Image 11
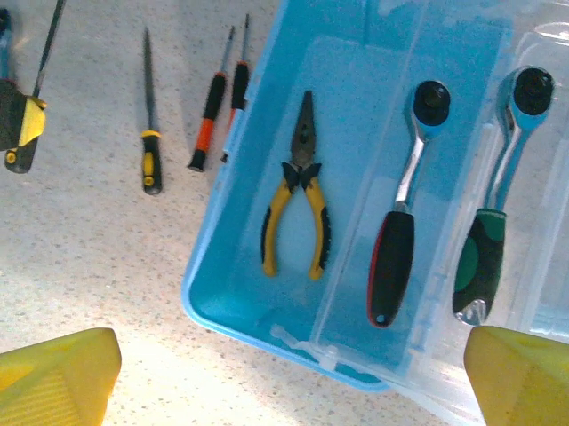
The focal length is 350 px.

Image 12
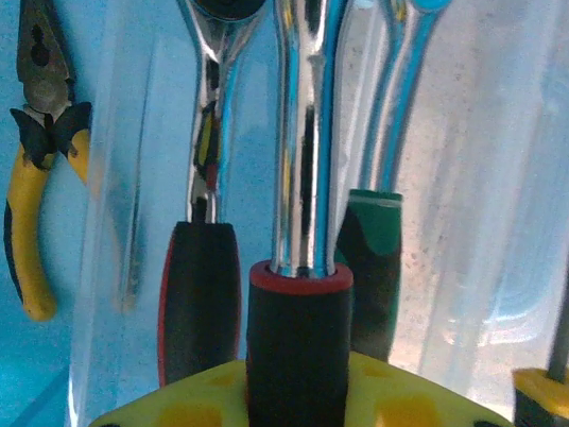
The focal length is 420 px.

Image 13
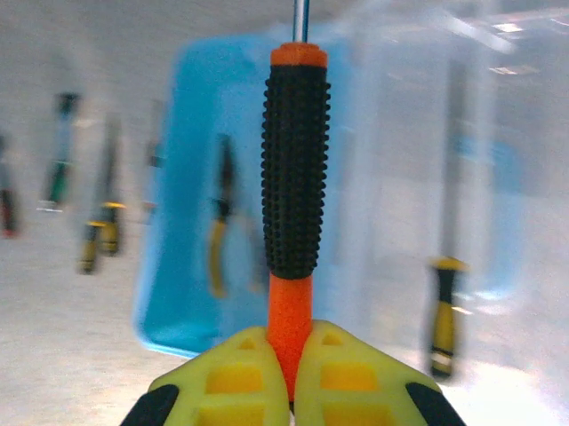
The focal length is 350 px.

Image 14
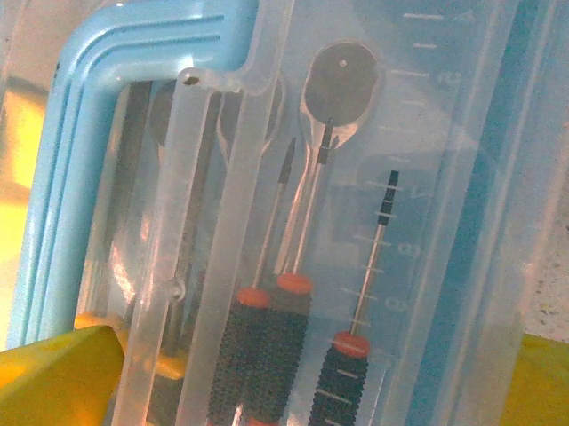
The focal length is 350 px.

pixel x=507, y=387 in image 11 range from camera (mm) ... 77
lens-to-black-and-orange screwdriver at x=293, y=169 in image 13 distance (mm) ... 73
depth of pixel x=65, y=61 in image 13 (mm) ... 461
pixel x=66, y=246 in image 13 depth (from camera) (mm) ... 413
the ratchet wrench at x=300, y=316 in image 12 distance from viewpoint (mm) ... 70
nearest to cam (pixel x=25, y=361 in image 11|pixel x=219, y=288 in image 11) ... pixel x=25, y=361 in image 11
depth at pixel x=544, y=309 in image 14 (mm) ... 159
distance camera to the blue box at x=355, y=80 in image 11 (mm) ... 304
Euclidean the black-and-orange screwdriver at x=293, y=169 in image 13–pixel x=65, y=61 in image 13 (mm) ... 528
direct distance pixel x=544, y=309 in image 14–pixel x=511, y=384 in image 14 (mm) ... 110
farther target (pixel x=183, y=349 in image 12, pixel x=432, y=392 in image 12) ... pixel x=183, y=349 in image 12
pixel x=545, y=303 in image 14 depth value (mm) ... 159
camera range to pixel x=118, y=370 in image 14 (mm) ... 93
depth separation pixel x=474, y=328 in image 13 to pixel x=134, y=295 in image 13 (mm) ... 103
